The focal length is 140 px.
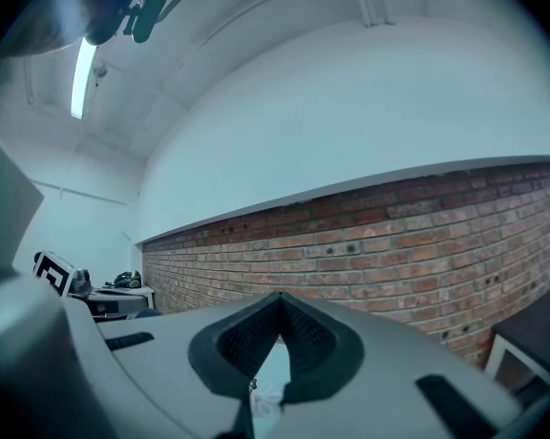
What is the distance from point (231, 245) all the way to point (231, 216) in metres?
0.19

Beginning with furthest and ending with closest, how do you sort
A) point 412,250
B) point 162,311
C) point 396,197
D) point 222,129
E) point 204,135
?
point 162,311
point 204,135
point 222,129
point 396,197
point 412,250

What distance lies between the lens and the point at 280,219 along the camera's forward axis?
69.8 centimetres

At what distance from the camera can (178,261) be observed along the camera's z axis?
117.2 centimetres

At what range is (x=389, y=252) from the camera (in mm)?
439

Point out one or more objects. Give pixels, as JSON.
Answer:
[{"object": "cup", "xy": [261, 404]}]

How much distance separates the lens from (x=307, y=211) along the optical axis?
2.081 feet

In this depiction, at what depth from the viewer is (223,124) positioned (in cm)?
89.5

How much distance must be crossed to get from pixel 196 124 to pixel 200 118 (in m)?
0.08

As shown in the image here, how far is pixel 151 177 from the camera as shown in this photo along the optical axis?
1767mm

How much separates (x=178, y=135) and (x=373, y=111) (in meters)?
1.95

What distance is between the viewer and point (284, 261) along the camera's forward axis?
650mm

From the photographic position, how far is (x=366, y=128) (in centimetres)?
42.6

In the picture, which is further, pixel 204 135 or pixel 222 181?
pixel 204 135

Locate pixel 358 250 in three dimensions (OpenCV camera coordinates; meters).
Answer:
(0.321, 0.118, 0.499)

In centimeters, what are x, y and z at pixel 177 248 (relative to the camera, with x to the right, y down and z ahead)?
(-93.0, 27.0, 121.0)

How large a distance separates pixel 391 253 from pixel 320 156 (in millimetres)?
446

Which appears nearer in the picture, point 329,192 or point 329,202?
point 329,192
